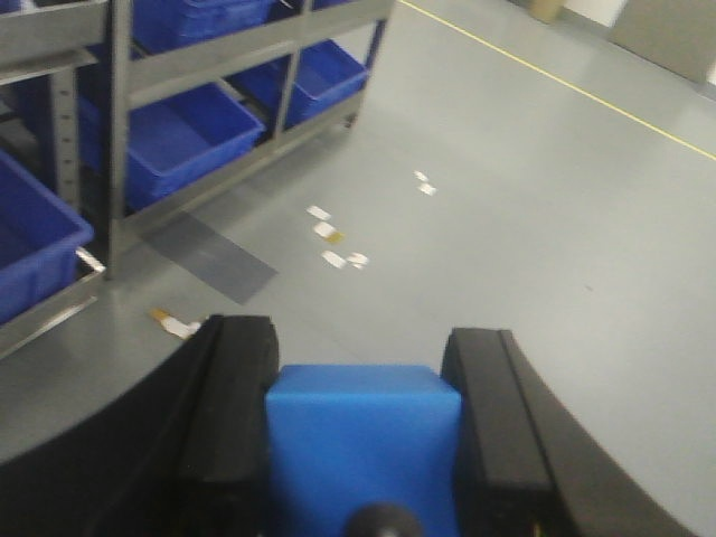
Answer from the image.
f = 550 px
> The blue block at (364, 449) and pixel (618, 242): which one is nearer to the camera?
(A) the blue block at (364, 449)
(B) pixel (618, 242)
(A) the blue block at (364, 449)
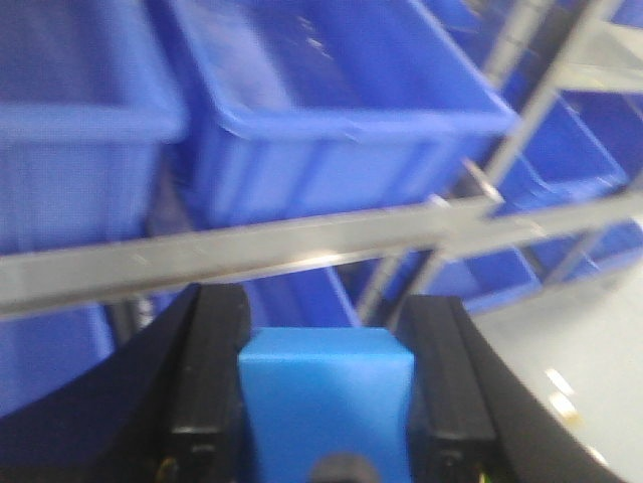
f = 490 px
> Pixel (241, 237) and pixel (421, 358): which one is nearer to the camera?
(A) pixel (421, 358)
(B) pixel (241, 237)
(A) pixel (421, 358)
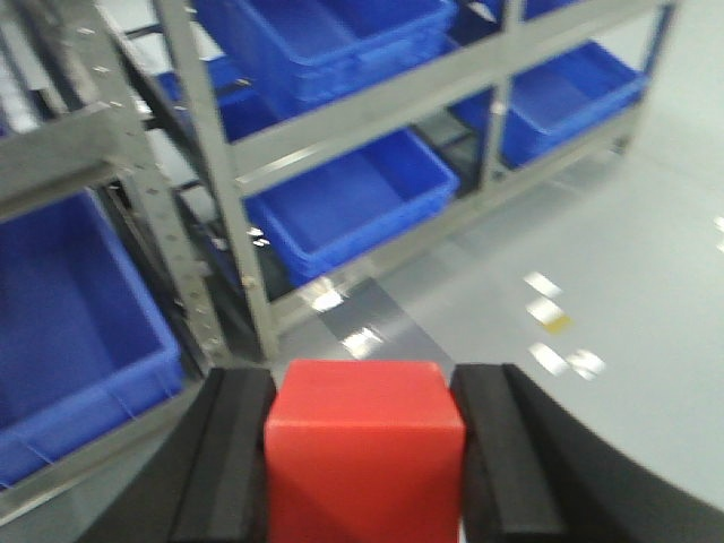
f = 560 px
> Pixel (372, 266) and the red block at (364, 454): which one is nearer to the camera?
(A) the red block at (364, 454)
(B) pixel (372, 266)
(A) the red block at (364, 454)
